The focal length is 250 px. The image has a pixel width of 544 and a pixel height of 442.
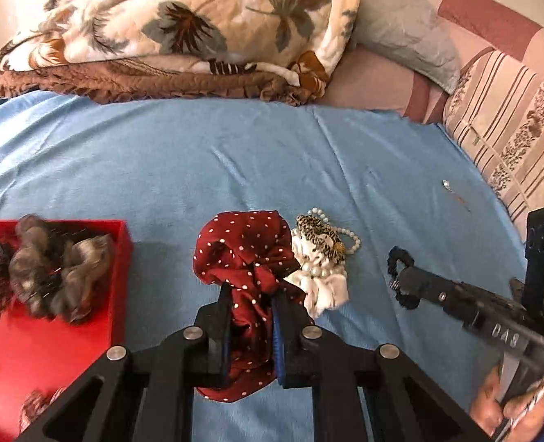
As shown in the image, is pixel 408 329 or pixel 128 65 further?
pixel 128 65

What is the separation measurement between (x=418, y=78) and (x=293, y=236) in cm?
58.6

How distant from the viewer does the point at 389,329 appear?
0.22 metres

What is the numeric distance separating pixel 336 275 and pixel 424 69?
0.58m

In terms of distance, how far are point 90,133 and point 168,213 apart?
0.22m

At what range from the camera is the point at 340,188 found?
329 millimetres

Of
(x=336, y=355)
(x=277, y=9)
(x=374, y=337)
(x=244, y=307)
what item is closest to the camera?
(x=336, y=355)

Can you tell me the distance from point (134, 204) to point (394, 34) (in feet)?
1.90

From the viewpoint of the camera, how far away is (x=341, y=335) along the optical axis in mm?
209

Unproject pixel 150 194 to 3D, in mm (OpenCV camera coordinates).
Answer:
(-136, -30, 259)

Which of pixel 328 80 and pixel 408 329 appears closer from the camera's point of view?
pixel 408 329

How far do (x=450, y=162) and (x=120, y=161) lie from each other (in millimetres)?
652

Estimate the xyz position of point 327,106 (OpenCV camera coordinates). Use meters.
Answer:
(0.123, -0.246, 0.495)

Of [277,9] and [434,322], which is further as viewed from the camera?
[277,9]

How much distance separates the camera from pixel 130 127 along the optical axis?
32.4cm

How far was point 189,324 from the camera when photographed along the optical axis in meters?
0.19

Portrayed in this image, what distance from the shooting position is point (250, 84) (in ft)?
1.38

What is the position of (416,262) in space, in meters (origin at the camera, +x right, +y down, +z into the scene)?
(0.185, 0.052, 0.280)

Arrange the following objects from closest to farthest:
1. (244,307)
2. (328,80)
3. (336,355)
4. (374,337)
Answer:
1. (336,355)
2. (244,307)
3. (374,337)
4. (328,80)

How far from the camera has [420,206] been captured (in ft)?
1.13

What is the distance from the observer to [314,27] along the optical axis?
36.0 centimetres

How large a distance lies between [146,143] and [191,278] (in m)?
0.21

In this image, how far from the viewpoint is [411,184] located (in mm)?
374
